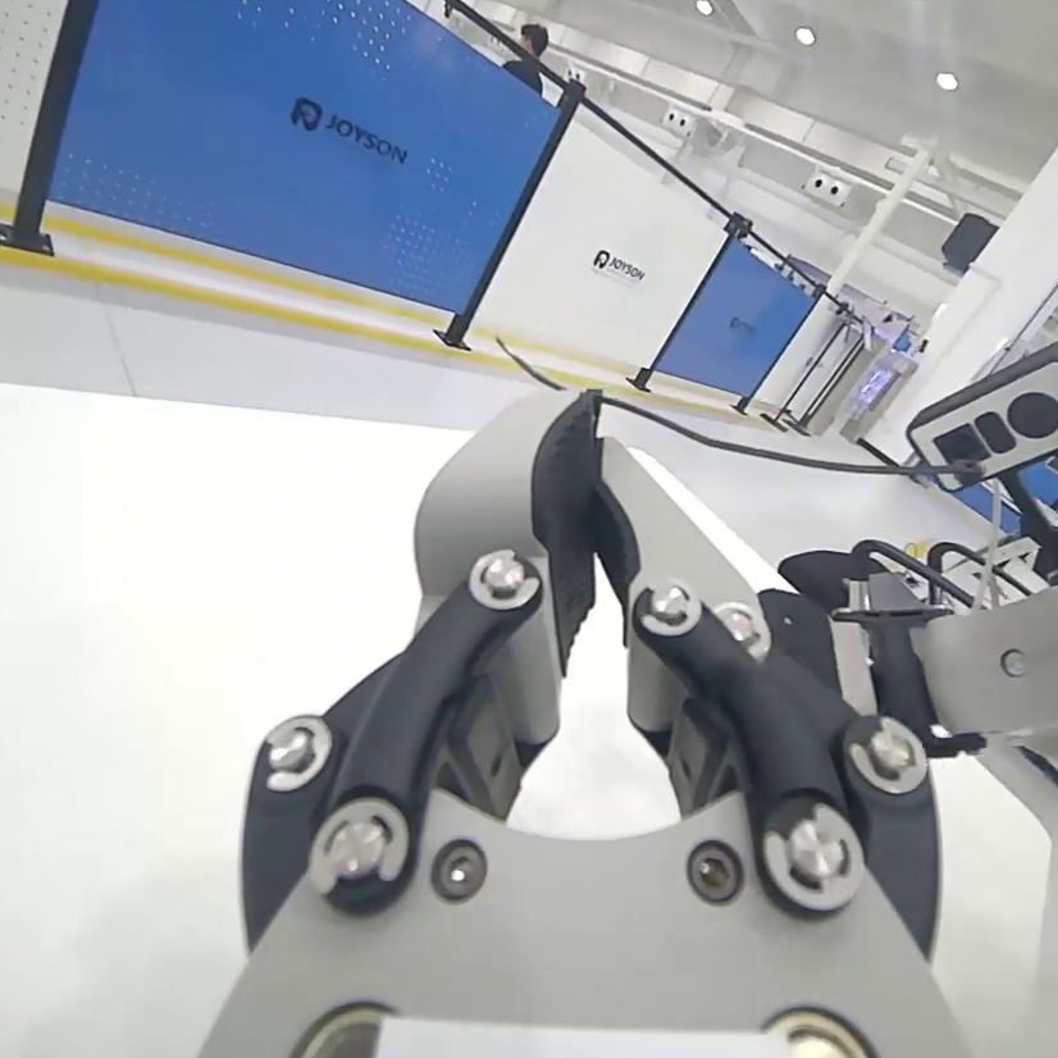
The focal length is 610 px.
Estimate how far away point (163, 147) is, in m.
1.732
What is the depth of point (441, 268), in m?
2.551
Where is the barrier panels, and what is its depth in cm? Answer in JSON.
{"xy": [267, 124], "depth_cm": 186.3}
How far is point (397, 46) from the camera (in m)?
1.956
